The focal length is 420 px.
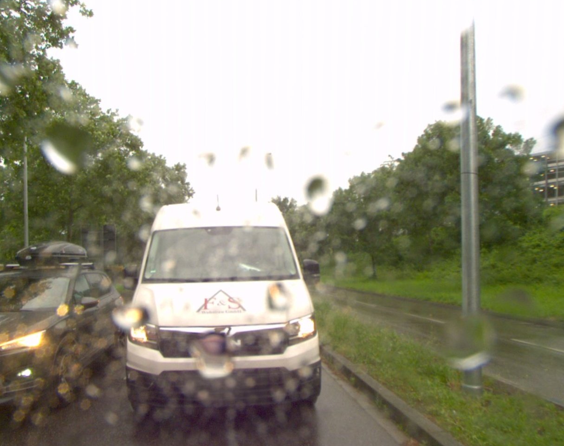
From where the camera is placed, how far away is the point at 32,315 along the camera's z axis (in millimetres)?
4924

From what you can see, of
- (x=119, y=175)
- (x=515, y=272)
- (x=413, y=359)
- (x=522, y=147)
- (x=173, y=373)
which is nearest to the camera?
(x=173, y=373)

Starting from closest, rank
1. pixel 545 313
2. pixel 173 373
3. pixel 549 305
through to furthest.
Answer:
1. pixel 173 373
2. pixel 545 313
3. pixel 549 305

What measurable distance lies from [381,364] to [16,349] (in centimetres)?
455

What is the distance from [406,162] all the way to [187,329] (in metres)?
23.8

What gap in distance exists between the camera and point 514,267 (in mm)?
30228

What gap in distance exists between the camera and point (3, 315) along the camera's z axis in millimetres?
5750

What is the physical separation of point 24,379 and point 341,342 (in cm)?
539

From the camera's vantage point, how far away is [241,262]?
19.5ft

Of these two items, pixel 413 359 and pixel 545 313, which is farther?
pixel 545 313

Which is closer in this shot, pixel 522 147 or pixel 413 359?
pixel 413 359

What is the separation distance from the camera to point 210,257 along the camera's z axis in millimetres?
5916

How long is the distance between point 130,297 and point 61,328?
112cm

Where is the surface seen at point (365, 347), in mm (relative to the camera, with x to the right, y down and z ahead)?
(1190, 1876, 6343)

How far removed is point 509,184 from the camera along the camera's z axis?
2365 cm

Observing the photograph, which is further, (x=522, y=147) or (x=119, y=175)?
(x=522, y=147)

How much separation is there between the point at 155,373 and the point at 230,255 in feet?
8.98

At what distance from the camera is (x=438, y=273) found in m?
34.8

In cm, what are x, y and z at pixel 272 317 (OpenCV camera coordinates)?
(-12, 91, 400)

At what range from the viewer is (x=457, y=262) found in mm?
38092

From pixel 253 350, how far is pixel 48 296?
3762mm

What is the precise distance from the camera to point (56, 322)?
15.8 ft

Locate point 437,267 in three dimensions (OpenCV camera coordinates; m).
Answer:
(13.32, 4.19, 39.67)
